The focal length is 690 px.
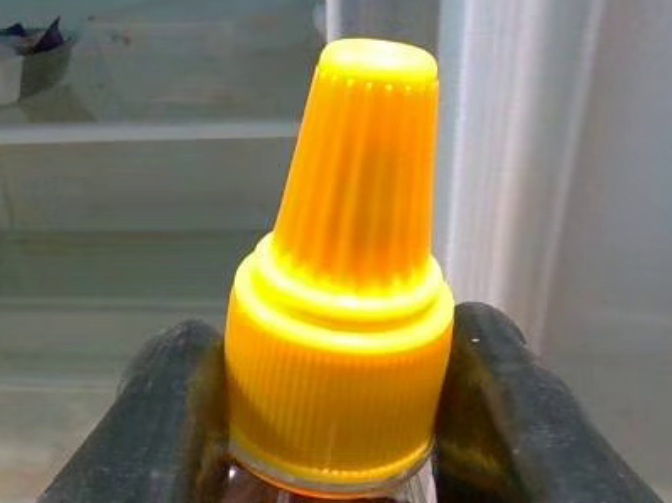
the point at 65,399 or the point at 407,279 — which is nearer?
the point at 407,279

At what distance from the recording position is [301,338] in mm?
72

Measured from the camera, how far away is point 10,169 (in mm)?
677

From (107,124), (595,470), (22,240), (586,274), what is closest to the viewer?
(595,470)

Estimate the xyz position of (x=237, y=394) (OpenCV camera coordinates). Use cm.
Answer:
(-1.2, 1.7, 8.1)

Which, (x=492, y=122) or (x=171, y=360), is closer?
(x=171, y=360)

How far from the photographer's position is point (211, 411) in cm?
7.4

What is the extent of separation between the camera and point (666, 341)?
220mm

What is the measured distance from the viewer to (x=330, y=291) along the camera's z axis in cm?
7.3

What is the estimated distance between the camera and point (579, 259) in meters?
0.21

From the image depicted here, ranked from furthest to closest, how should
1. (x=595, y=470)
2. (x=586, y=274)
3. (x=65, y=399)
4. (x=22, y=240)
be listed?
(x=22, y=240), (x=65, y=399), (x=586, y=274), (x=595, y=470)

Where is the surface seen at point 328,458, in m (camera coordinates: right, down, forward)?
(-0.001, 0.024, 0.078)

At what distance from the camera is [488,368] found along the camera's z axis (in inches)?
3.04

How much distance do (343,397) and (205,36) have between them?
0.36m

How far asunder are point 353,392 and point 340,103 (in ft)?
0.10

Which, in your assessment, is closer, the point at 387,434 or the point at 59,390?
the point at 387,434

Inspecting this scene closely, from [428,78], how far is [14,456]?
1.775 feet

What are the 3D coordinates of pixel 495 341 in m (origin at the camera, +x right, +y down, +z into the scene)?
(0.019, 0.011, 0.082)

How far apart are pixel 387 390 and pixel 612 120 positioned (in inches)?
5.70

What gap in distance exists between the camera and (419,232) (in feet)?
0.24

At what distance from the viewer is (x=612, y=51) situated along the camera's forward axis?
0.18 m

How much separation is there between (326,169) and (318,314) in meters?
0.01

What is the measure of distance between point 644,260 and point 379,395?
0.535ft
